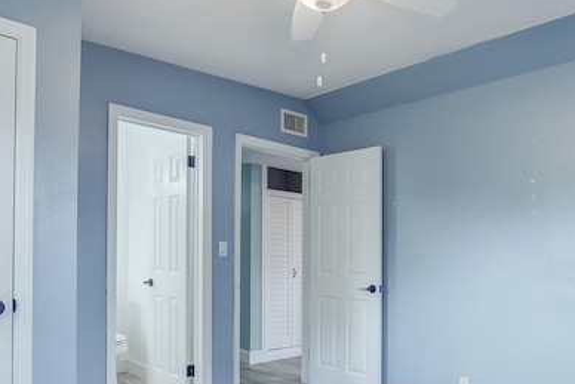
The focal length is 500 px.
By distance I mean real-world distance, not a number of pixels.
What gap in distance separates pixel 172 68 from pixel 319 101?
1294mm

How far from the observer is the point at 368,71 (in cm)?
377

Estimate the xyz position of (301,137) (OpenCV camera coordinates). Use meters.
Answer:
(0.13, -0.48, 4.50)

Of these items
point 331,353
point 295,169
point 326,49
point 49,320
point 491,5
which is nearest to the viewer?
point 49,320

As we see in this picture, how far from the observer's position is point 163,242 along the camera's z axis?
4.11m

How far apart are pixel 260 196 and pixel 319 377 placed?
216 centimetres

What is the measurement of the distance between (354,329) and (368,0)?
2.47 metres

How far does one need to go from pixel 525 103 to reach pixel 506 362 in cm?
171

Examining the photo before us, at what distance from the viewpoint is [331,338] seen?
13.6 ft

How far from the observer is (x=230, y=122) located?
3992mm

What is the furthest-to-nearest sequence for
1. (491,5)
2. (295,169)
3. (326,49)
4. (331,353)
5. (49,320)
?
(295,169), (331,353), (326,49), (491,5), (49,320)

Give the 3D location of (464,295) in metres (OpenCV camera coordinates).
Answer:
(1.25, 0.73, 3.39)

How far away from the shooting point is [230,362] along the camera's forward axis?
12.4 feet

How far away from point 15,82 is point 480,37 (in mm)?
2555

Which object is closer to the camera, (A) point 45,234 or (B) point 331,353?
(A) point 45,234

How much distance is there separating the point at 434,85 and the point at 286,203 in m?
2.57

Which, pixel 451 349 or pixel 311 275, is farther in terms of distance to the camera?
pixel 311 275

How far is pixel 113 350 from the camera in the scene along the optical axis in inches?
127

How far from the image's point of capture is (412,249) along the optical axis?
3770 mm

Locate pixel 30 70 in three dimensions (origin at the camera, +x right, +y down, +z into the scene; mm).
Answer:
(-1130, -527, 2336)

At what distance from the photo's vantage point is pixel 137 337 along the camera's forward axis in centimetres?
458

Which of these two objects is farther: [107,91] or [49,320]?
[107,91]

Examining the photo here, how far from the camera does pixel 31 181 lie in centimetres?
228
